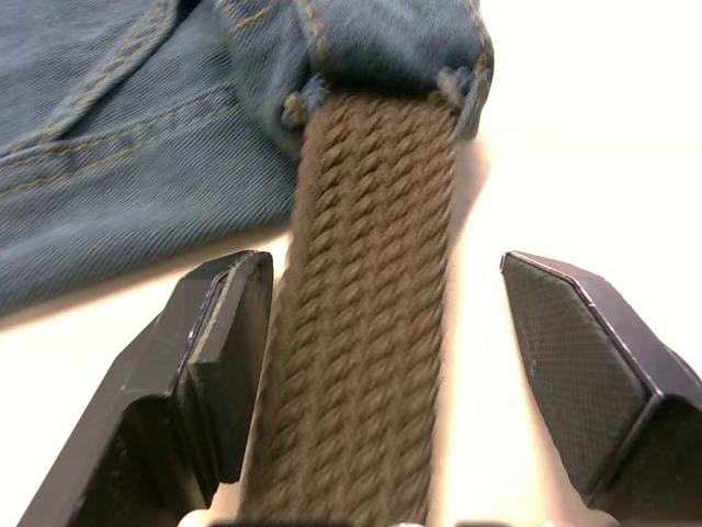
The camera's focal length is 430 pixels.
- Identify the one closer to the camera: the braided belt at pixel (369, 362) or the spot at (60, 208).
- the braided belt at pixel (369, 362)
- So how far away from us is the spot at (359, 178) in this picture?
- Looks like 9.3 cm.
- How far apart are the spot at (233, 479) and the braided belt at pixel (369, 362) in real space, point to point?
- The distance is about 3.1 cm.
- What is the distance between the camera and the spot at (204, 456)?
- That's 6.3 cm.
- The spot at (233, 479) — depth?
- That's 7.0 cm.
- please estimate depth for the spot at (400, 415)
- About 8.0 cm.
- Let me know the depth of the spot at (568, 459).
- It's about 7.2 cm away.
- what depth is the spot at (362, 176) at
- Looks like 9.3 cm.
